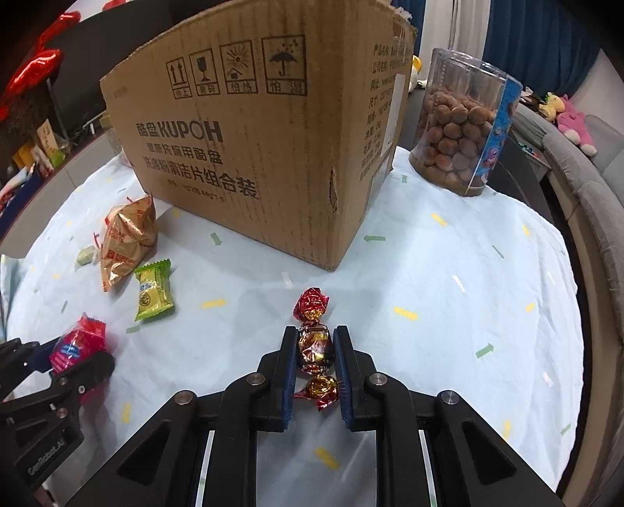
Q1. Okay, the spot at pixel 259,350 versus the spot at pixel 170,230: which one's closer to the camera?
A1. spot at pixel 259,350

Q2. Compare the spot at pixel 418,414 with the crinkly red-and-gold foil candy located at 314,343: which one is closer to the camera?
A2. spot at pixel 418,414

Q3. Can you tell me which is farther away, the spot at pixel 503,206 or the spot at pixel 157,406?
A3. spot at pixel 503,206

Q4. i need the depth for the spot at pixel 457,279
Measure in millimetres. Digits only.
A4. 150

